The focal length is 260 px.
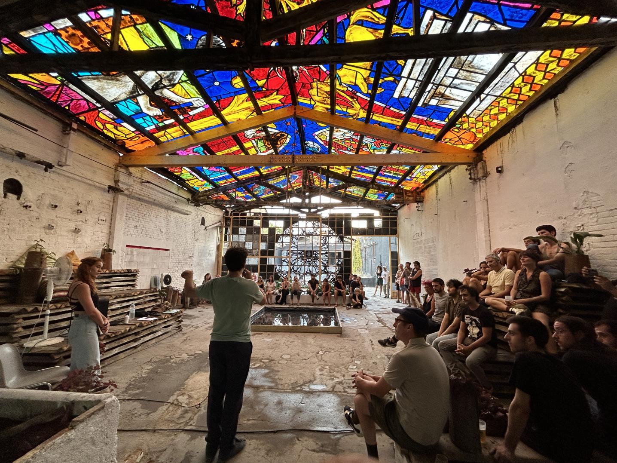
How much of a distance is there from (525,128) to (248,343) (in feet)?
20.2

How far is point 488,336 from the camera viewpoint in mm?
2893

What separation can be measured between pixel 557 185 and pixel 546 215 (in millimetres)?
512

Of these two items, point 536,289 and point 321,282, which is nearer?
point 536,289

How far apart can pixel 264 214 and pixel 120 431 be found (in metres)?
11.4

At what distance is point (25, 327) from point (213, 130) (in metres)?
5.10

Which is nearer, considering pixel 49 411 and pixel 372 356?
pixel 49 411

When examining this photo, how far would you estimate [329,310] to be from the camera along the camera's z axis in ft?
27.9

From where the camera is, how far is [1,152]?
4000 mm

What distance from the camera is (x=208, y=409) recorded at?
77.5 inches

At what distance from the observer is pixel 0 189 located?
13.1 ft

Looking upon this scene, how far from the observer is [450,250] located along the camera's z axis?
26.5 ft

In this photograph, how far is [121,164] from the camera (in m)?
6.46

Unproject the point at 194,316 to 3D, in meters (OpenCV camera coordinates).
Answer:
(-3.31, 2.46, 7.52)

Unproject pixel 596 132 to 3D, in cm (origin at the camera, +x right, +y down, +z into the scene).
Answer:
(400, -138, 359)

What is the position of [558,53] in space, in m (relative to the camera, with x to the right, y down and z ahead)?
(3.59, -2.55, 3.71)

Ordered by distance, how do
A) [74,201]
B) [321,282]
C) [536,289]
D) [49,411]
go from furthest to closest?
[321,282] → [74,201] → [536,289] → [49,411]

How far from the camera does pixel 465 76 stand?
437 cm

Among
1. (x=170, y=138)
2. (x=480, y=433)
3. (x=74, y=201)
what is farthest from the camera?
(x=170, y=138)

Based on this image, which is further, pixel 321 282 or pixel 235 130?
pixel 321 282

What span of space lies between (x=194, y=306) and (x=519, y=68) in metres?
10.5

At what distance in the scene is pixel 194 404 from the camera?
8.81 ft

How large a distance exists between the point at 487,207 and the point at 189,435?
6.98m
